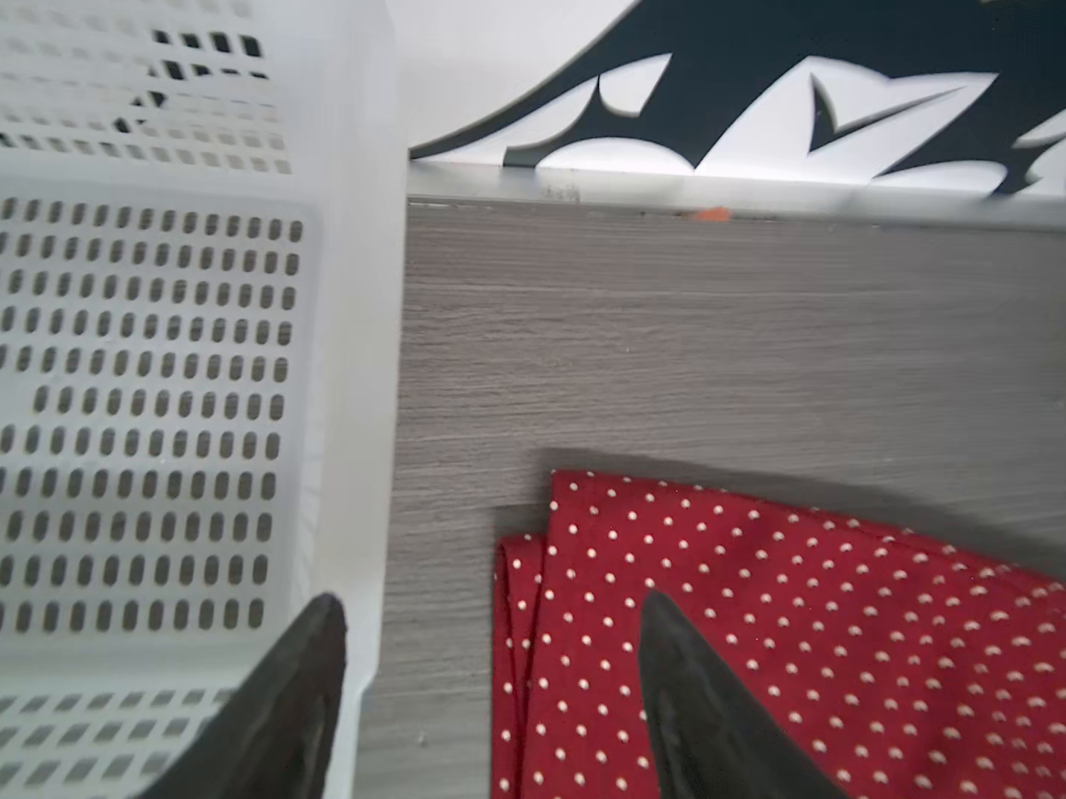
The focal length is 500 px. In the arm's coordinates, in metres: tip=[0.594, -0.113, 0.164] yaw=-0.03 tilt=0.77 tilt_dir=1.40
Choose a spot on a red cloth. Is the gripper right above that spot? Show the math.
Red cloth: at (956, 681)
Spot straight below the gripper: (437, 556)
Error right in the picture ≈ 0.244 m
Error up in the picture ≈ -0.055 m
Picture right, in the arm's axes = (cos(yaw), sin(yaw)) = (cos(-0.03), sin(-0.03)) = (1.000, -0.030)
Picture up, in the arm's axes = (-sin(yaw), cos(yaw)) = (0.030, 1.000)
Move = error right × picture right + error up × picture up = 0.244 × (1.000, -0.030) + (-0.055) × (0.030, 1.000) = (0.242, -0.062) m
New position = tip + move = (0.594, -0.113) + (0.242, -0.062) = (0.836, -0.175) m
Length of the move = √(0.242² + (-0.062)²) = 0.250 m
Lined up (within 0.02 m)? 0.250 ≥ 0.02, so no
